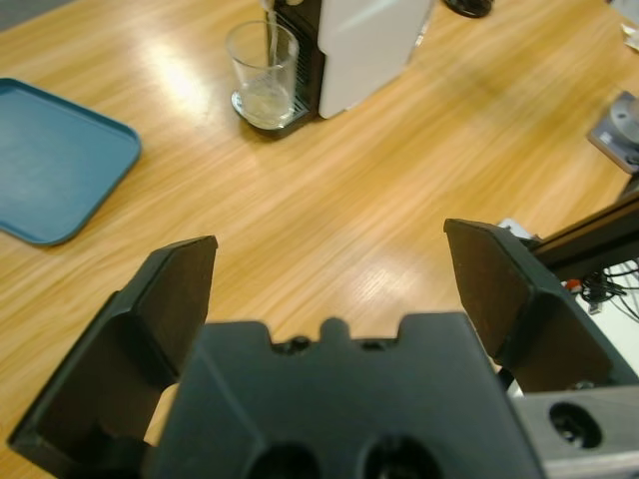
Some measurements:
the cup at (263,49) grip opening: 6.3 centimetres.
